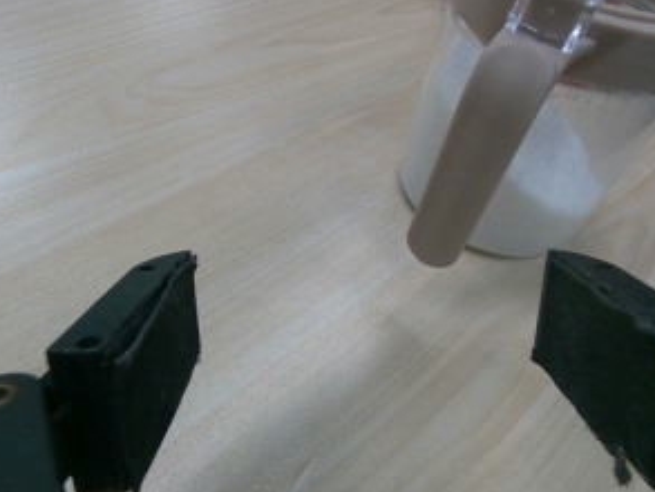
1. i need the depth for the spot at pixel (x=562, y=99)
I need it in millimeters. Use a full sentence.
In this image, the depth of the spot at pixel (x=562, y=99) is roughly 134 millimeters.
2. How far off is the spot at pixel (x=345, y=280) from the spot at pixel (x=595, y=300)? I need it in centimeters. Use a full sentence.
The estimated distance from the spot at pixel (x=345, y=280) to the spot at pixel (x=595, y=300) is 10.0 centimeters.
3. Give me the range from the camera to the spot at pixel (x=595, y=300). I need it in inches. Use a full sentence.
The z-distance from the camera to the spot at pixel (x=595, y=300) is 3.2 inches.
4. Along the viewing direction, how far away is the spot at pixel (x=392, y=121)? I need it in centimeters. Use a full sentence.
The spot at pixel (x=392, y=121) is at a depth of 23.7 centimeters.
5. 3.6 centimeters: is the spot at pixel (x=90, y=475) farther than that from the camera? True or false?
true
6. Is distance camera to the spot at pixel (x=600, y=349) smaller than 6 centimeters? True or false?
false
